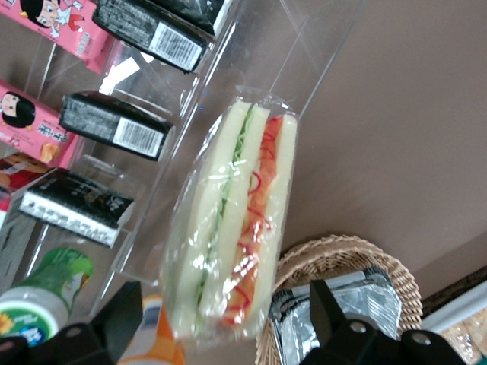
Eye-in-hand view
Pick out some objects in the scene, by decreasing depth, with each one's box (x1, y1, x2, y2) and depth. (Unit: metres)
1. wicker basket: [256, 236, 422, 365]; 0.420 m
2. clear plastic shelf: [0, 0, 365, 318]; 0.340 m
3. pink snack package: [0, 80, 78, 168]; 0.276 m
4. pink snack package: [0, 0, 114, 74]; 0.254 m
5. black snack package: [20, 169, 134, 248]; 0.229 m
6. green bottle: [0, 248, 94, 346]; 0.222 m
7. black snack package: [59, 91, 173, 160]; 0.211 m
8. orange bottle: [118, 295, 186, 365]; 0.201 m
9. black snack package: [93, 0, 207, 72]; 0.193 m
10. wrapped sandwich: [161, 99, 298, 343]; 0.151 m

